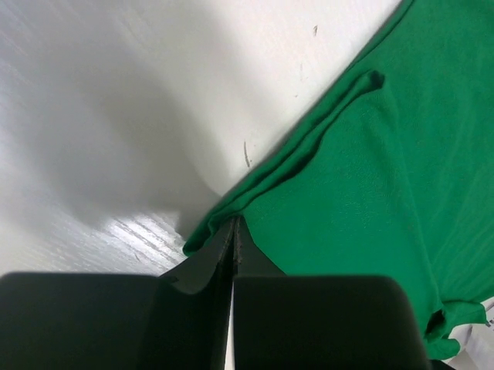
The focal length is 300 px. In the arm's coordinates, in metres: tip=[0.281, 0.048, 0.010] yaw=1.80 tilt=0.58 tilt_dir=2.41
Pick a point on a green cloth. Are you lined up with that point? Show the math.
Green cloth: at (378, 186)
Where the gripper would land: (233, 219)
Offset right in the image ≈ 0.097 m
Offset up in the image ≈ -0.006 m (measured parallel to the ground, though from here the point appears above the landing spot)
Image right, in the arm's axes = (cos(yaw), sin(yaw)) = (cos(1.80), sin(1.80)) = (-0.227, 0.974)
Image up, in the arm's axes = (-sin(yaw), cos(yaw)) = (-0.974, -0.227)
Move = offset right × image right + offset up × image up = 0.097 × (-0.227, 0.974) + (-0.006) × (-0.974, -0.227) = (-0.016, 0.096) m
Target = tip + move = (0.281, 0.048) + (-0.016, 0.096) = (0.265, 0.144) m
Distance to move = √((-0.016)² + 0.096²) = 0.097 m
Lined up (within 0.02 m)? 0.097 ≥ 0.02, so no
